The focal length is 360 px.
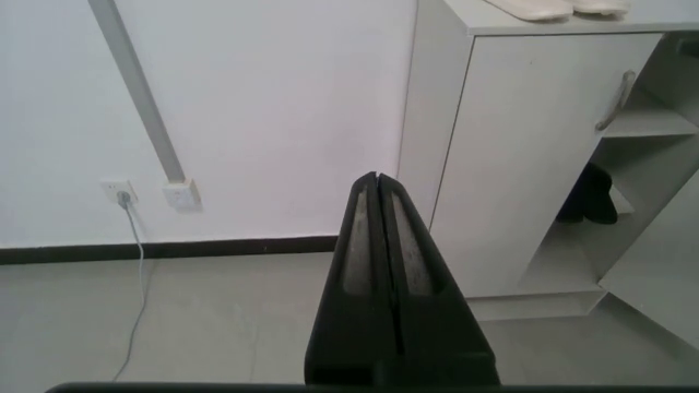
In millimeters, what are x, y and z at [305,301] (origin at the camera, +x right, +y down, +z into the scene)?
(-93, 223, 794)

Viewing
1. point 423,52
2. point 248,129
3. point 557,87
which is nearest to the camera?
point 557,87

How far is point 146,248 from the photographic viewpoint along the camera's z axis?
0.829 meters

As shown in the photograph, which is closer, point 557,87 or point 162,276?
point 557,87

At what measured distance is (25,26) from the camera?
52.0 cm

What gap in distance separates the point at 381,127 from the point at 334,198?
0.636ft

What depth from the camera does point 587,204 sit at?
2.016 feet

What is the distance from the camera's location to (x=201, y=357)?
71.1cm

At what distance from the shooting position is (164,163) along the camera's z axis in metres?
0.668

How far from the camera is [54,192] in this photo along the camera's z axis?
71.5 cm

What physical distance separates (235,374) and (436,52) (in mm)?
664

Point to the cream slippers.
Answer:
(556,9)

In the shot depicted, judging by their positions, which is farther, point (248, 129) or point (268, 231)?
point (268, 231)

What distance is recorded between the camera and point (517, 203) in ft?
1.694

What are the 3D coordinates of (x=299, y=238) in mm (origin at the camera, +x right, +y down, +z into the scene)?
(-111, 87, 841)

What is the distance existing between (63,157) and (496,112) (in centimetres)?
74.7

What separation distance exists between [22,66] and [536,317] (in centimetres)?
106.7

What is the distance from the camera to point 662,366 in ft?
2.366
